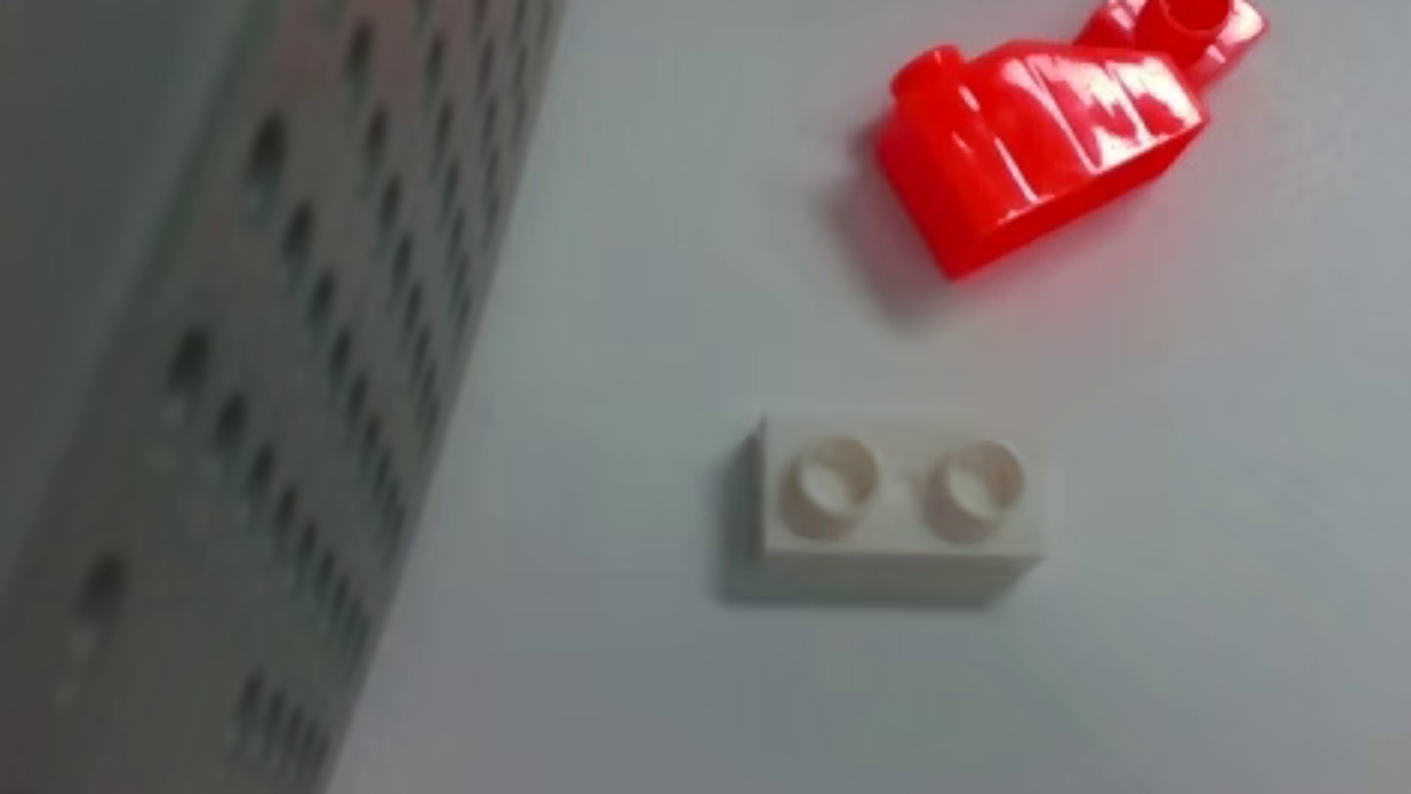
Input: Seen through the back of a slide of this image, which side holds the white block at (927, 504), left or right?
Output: left
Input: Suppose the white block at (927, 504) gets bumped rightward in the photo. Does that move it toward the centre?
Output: no
